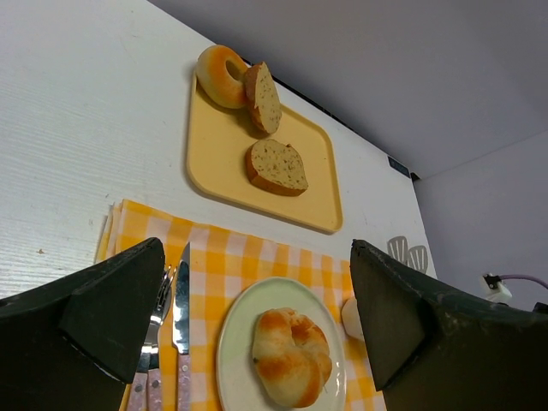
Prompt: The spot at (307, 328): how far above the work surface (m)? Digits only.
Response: 0.03

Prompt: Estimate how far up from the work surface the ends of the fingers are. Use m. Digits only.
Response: 0.23

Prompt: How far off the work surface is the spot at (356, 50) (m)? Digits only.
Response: 0.13

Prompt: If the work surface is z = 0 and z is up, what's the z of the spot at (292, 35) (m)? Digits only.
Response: 0.08

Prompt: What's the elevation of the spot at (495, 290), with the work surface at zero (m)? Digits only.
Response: 0.16

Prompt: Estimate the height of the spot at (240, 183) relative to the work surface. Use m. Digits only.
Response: 0.00

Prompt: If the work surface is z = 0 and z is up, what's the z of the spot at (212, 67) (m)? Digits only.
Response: 0.04

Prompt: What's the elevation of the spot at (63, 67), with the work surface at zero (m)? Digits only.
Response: 0.00

